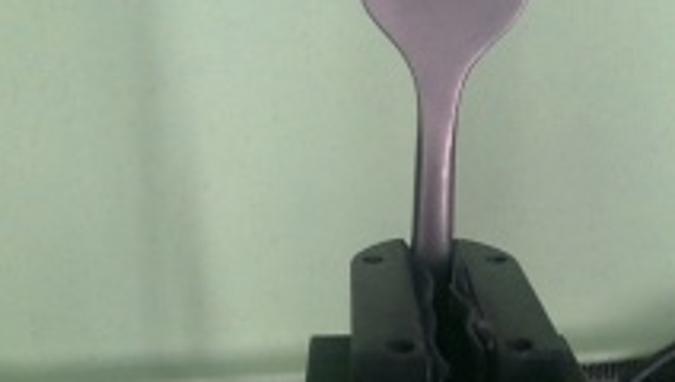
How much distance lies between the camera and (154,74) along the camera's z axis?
192 mm

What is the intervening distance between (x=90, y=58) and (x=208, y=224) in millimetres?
53

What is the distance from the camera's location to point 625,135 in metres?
0.209

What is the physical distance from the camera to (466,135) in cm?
20.3

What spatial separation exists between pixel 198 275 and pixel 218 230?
0.013 m

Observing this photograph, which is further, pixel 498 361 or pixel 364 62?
pixel 364 62

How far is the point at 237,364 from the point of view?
0.619 feet

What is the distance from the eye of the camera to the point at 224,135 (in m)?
0.194

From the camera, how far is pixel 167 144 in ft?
0.629

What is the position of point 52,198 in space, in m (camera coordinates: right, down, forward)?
(-0.075, 0.003, 0.187)

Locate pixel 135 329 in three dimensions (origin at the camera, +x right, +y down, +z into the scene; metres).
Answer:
(-0.055, 0.038, 0.188)

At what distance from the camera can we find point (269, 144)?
0.641 feet

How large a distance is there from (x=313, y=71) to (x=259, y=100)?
0.056 feet

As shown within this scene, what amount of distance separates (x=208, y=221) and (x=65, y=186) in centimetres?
3.8

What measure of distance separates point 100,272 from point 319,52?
85mm

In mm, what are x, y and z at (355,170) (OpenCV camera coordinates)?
(5, -5, 198)

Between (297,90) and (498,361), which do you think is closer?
(498,361)

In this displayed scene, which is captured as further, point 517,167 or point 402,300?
point 517,167

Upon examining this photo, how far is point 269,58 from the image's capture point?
0.645 feet

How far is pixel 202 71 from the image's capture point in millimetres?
194

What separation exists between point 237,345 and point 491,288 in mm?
117
